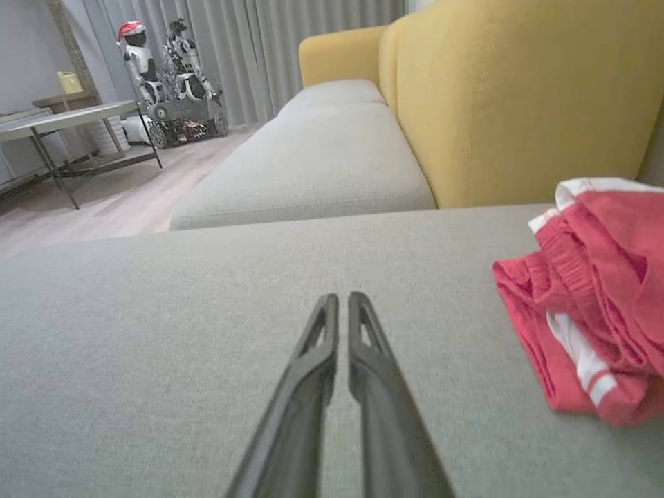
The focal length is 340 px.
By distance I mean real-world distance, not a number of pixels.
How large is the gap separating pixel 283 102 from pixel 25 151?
7.397ft

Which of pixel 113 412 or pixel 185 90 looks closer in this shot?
pixel 113 412

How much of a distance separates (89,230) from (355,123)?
137.6 cm

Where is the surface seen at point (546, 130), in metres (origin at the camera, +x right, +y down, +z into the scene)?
(0.322, -0.178, 0.515)

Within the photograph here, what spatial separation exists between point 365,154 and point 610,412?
0.72 metres

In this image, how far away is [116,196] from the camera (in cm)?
208.4

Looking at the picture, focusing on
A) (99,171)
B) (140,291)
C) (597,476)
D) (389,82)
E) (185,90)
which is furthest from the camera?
(185,90)

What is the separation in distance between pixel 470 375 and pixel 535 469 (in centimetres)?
6.6

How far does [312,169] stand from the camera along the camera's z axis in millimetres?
753

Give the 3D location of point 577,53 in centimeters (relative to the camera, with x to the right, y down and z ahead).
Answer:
(33.4, -26.7, 46.6)

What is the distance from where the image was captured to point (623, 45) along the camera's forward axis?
456 millimetres

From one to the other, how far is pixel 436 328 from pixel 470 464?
0.10 m

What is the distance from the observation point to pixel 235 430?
0.22 metres

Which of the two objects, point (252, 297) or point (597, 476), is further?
point (252, 297)

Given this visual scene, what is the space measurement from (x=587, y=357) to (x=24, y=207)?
9.510 feet

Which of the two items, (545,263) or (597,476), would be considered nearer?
(597,476)

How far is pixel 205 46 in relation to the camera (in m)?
3.47

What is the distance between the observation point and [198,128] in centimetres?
323.9

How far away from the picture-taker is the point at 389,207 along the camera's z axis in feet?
2.16

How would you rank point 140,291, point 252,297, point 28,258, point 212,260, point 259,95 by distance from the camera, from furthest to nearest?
1. point 259,95
2. point 28,258
3. point 212,260
4. point 140,291
5. point 252,297

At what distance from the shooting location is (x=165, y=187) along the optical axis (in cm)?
211.2

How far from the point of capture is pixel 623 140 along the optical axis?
513mm

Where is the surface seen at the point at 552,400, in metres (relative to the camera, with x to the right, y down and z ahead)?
(0.140, 0.096, 0.204)
